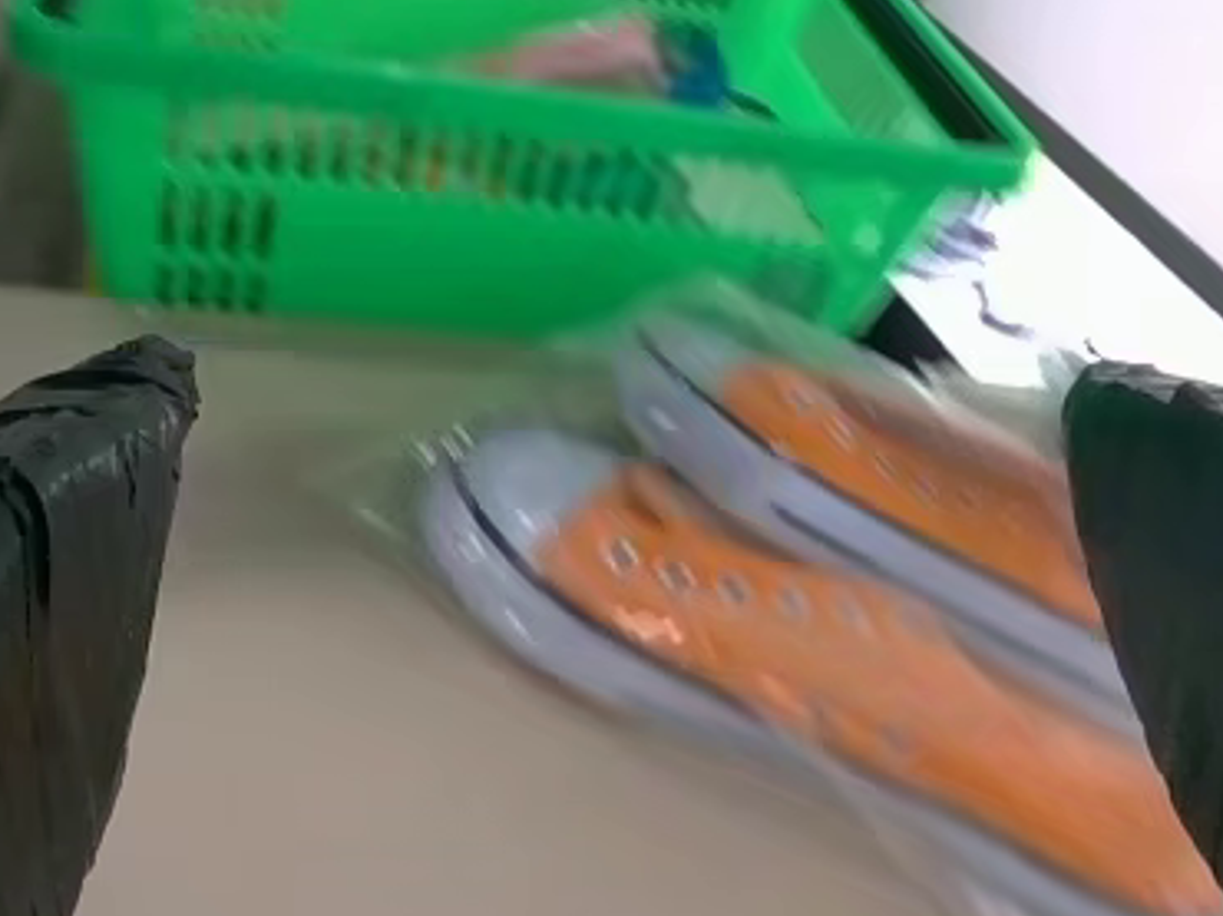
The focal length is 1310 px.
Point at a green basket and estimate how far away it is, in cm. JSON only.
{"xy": [289, 147], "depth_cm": 46.9}
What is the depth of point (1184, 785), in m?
0.084
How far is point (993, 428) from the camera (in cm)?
43.0
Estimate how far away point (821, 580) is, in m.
0.377
